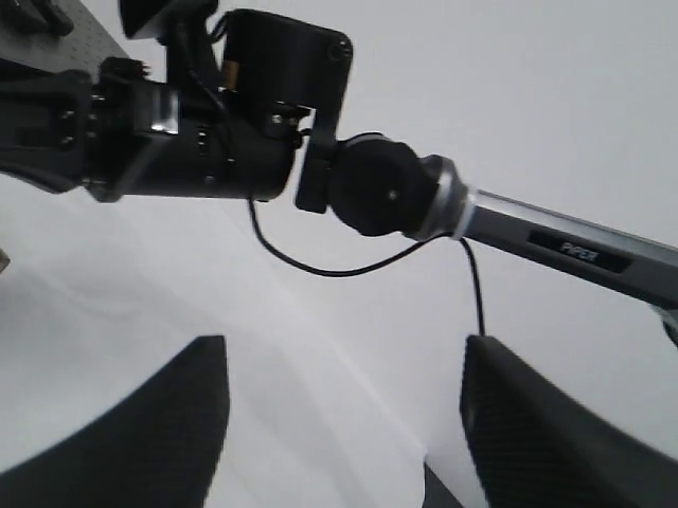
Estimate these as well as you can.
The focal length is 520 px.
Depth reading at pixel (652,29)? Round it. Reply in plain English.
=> Pixel (652,29) is at a depth of 62 centimetres.
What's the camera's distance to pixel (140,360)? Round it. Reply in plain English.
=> The photo places pixel (140,360) at a depth of 43 centimetres.
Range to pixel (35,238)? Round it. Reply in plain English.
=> From the lens, pixel (35,238) is about 43 centimetres away.
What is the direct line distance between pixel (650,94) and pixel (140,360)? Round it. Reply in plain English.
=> The vector from pixel (650,94) to pixel (140,360) has a length of 63 centimetres.
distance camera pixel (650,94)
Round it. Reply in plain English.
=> From the lens, pixel (650,94) is about 63 centimetres away.
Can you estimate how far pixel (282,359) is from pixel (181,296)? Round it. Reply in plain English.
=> Straight-line distance, pixel (181,296) to pixel (282,359): 15 centimetres.
